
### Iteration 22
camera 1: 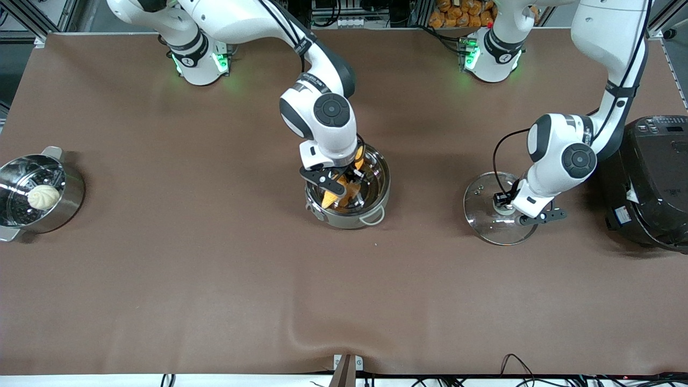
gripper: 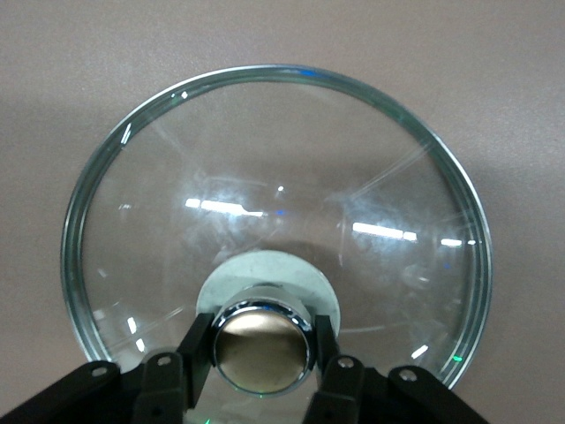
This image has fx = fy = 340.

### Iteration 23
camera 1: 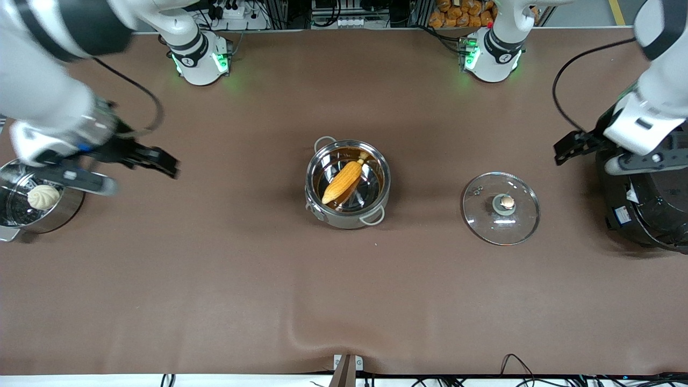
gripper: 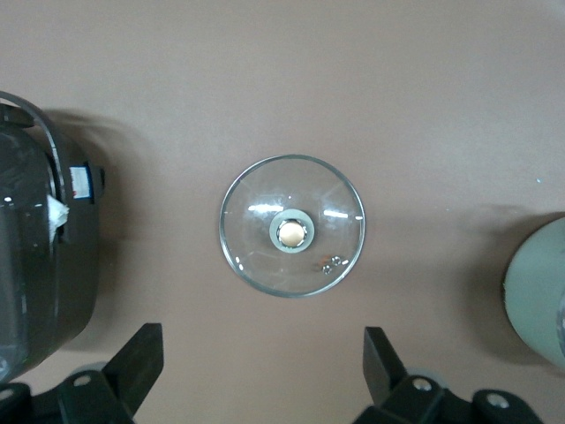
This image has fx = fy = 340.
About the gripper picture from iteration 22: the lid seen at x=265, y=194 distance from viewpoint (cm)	19.0
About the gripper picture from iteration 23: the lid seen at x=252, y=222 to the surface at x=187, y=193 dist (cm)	11.8
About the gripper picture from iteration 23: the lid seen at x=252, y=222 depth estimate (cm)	57.4
